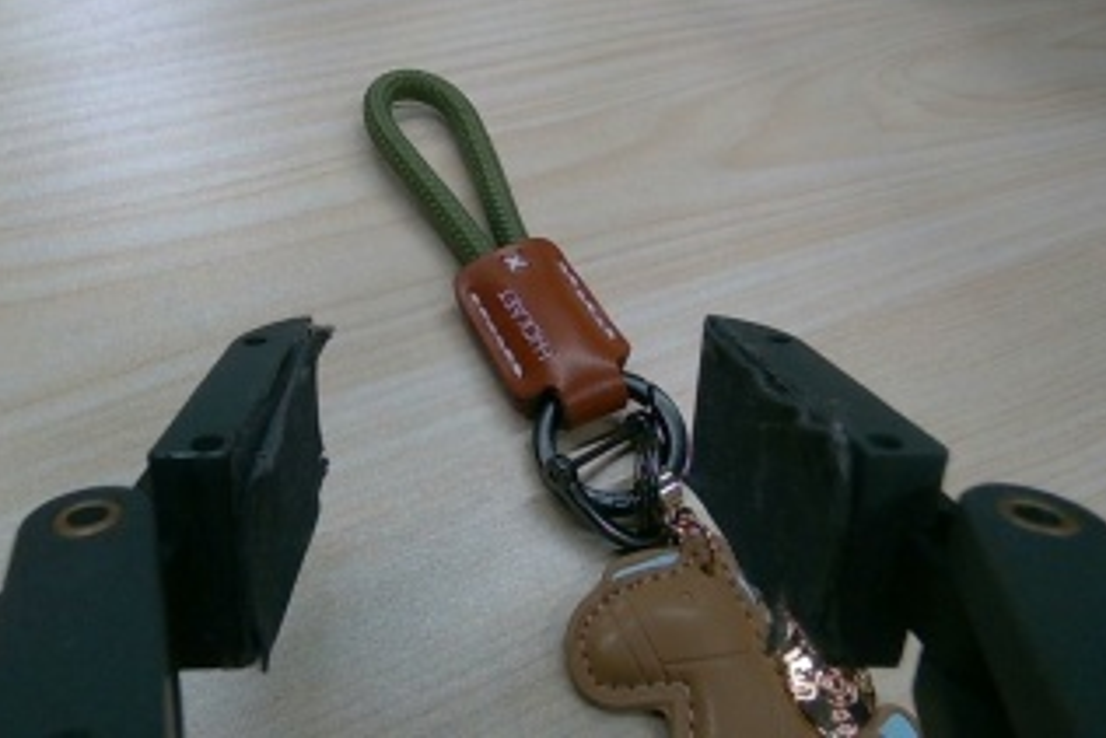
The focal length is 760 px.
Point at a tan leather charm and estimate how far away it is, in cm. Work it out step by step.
Position in the image: (554, 344)
Opposite edges: (498, 250), (597, 415)
Size in pixels = sqrt((597 - 498)**2 + (415 - 250)**2) = 192 px
Actual size ~ 3.9 cm
Distance = focal length * actual size / size in pixels = 760 * 3.9 / 192 = 15.4 cm
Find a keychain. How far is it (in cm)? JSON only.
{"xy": [680, 652], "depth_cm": 11.6}
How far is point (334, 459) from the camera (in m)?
0.14
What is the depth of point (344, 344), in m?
0.15
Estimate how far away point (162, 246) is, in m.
0.16
